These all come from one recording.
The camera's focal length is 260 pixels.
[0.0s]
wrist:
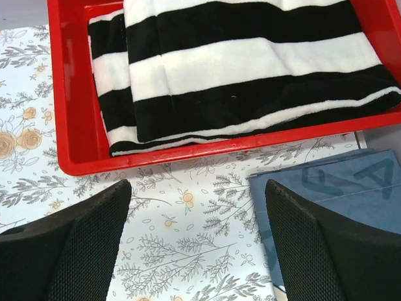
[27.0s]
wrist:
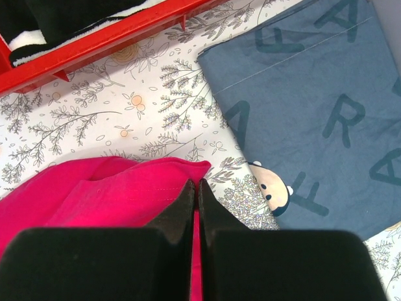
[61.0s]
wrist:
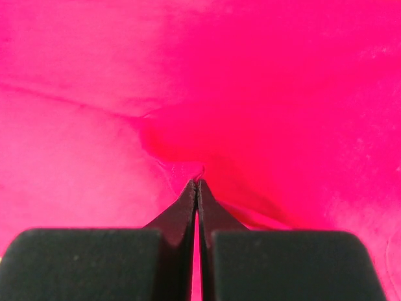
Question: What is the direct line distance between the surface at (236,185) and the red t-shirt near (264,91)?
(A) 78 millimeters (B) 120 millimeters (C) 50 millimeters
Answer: (A) 78 millimeters

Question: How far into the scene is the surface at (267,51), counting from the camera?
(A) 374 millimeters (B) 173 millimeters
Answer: (B) 173 millimeters

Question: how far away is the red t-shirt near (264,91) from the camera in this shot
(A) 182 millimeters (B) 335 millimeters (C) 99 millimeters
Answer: (A) 182 millimeters

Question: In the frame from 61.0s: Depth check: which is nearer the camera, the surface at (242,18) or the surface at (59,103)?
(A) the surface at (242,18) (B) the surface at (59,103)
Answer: (A) the surface at (242,18)

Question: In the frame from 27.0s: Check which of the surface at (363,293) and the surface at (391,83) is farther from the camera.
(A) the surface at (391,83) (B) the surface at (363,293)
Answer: (A) the surface at (391,83)

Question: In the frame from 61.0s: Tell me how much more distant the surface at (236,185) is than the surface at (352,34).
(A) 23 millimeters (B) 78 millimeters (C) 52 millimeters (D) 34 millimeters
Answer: (C) 52 millimeters

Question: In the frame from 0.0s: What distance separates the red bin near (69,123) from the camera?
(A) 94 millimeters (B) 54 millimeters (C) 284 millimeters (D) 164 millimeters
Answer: (C) 284 millimeters

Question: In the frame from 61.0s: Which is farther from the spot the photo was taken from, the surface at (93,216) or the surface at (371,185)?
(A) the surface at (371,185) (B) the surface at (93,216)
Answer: (B) the surface at (93,216)

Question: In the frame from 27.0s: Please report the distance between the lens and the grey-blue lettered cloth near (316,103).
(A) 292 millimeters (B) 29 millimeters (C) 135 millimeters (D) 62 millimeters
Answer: (A) 292 millimeters

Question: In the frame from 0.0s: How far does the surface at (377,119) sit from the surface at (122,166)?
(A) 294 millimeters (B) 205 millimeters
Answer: (A) 294 millimeters

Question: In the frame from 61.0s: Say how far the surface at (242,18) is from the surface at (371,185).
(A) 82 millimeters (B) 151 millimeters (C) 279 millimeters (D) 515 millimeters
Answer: (B) 151 millimeters

